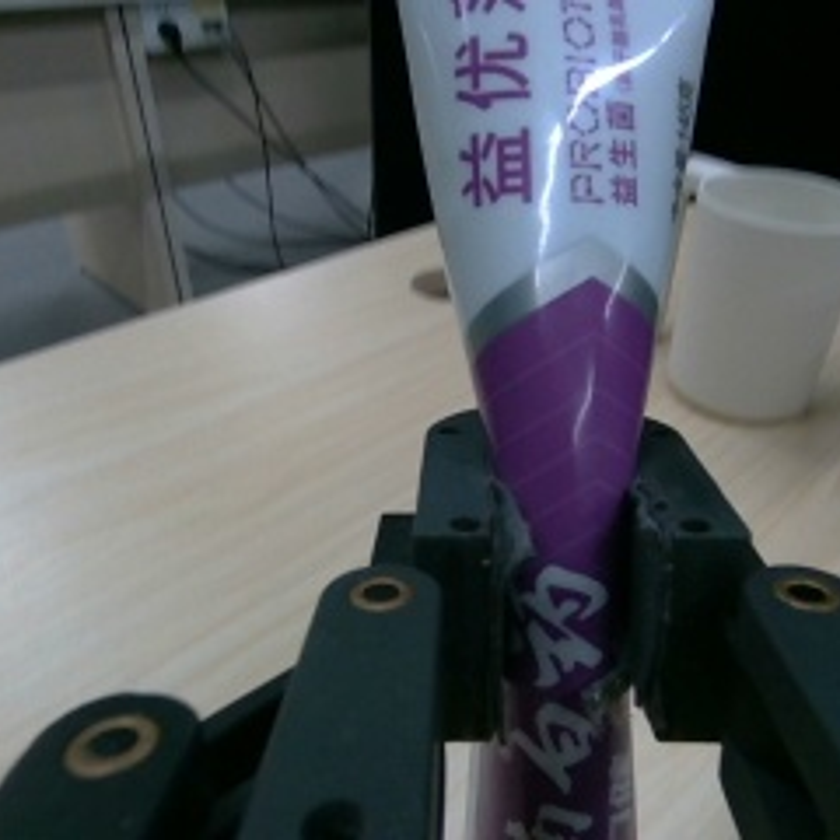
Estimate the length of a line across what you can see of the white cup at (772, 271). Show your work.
Physical span ~ 12.1 cm
Edge pixels: (751, 422), (787, 169)
Apparent span = sqrt((787 - 751)**2 + (422 - 169)**2) = 256 px
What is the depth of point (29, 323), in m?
1.72
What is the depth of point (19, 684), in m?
0.23
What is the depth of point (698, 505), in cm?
7.3
